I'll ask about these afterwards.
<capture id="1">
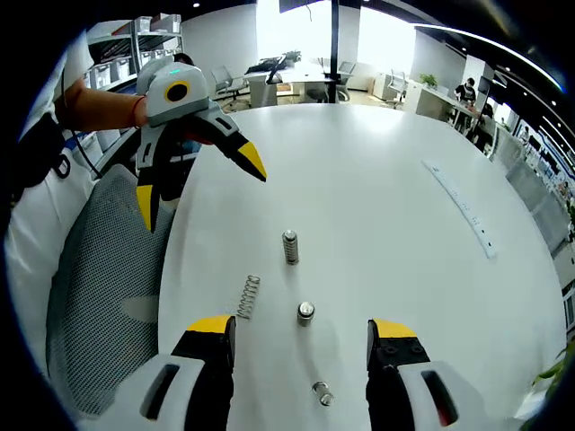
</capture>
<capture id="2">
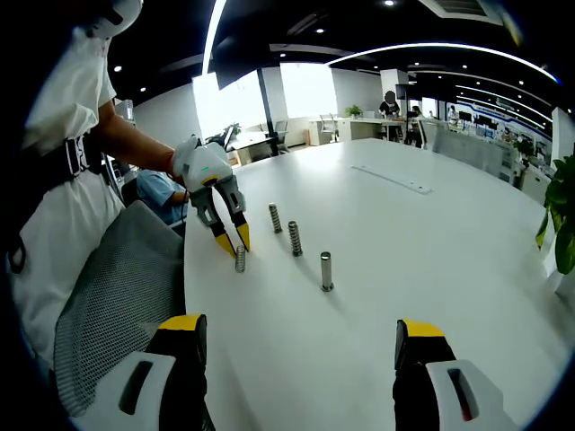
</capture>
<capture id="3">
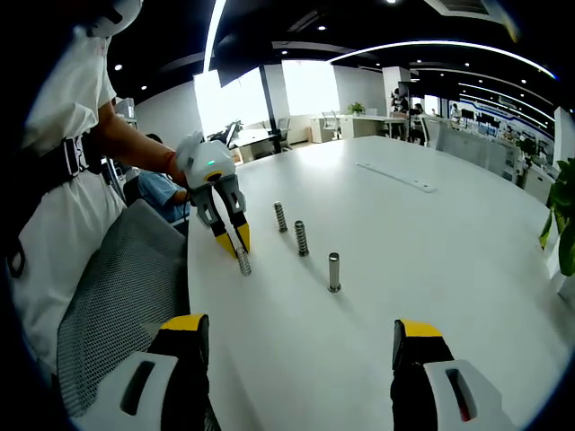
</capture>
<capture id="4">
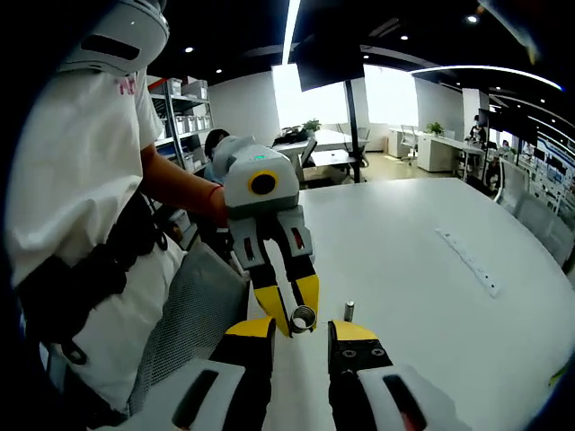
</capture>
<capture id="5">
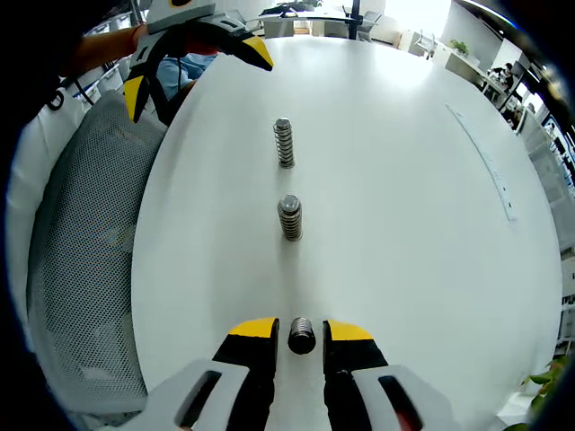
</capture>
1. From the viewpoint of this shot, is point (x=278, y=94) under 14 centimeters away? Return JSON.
{"estimate": false}
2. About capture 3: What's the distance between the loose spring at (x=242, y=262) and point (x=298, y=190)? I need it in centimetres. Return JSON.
{"estimate_cm": 28.4}
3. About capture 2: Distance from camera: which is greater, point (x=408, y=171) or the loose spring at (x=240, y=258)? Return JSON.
{"estimate": "point (x=408, y=171)"}
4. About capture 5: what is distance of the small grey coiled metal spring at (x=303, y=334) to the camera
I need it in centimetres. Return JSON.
{"estimate_cm": 9.2}
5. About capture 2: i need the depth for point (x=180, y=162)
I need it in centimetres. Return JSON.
{"estimate_cm": 21.5}
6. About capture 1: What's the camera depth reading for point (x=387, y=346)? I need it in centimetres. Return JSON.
{"estimate_cm": 7.1}
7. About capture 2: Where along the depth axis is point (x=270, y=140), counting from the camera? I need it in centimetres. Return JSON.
{"estimate_cm": 99.0}
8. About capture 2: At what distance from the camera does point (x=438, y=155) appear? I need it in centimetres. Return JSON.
{"estimate_cm": 74.0}
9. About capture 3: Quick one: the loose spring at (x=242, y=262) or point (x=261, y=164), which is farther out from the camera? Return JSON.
{"estimate": "point (x=261, y=164)"}
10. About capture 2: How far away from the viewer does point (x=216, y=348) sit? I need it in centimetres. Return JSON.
{"estimate_cm": 18.2}
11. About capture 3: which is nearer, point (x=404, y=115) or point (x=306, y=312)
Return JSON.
{"estimate": "point (x=306, y=312)"}
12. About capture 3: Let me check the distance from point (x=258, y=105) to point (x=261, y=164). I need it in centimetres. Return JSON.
{"estimate_cm": 381.7}
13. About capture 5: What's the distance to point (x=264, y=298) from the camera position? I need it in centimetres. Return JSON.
{"estimate_cm": 15.4}
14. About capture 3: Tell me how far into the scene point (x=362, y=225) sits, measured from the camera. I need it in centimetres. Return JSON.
{"estimate_cm": 33.7}
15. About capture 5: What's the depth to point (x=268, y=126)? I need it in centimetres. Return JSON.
{"estimate_cm": 21.8}
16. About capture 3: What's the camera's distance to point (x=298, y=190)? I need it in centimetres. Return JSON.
{"estimate_cm": 50.0}
